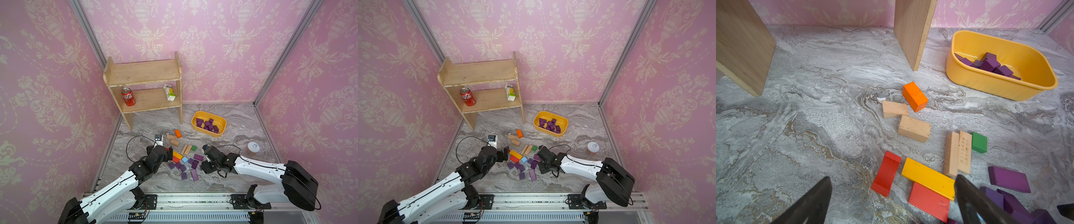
camera to the red block seen at (929, 201) distance pls
Use millimetres. Answer in JSON.
Answer:
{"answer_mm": 195}
How much depth separates pixel (909, 9) from pixel (787, 14)? Use millimetres. Answer in JSON.
Answer:
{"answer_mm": 120}
Could you estimate how far the yellow storage bin seen at (987, 85) is from the camera? Use millimetres. Answer in JSON.
Answer:
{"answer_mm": 311}
Is the distance from the camera to pixel (788, 70) greater than the distance to pixel (942, 145)? Answer in JSON.
Answer:
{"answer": true}
How far are pixel (937, 100) and the red block seen at (929, 201) from each other? Use millimetres. Answer in JSON.
Answer:
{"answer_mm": 204}
depth of pixel (937, 100)
Use millimetres. Answer in JSON.
Answer:
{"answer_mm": 315}
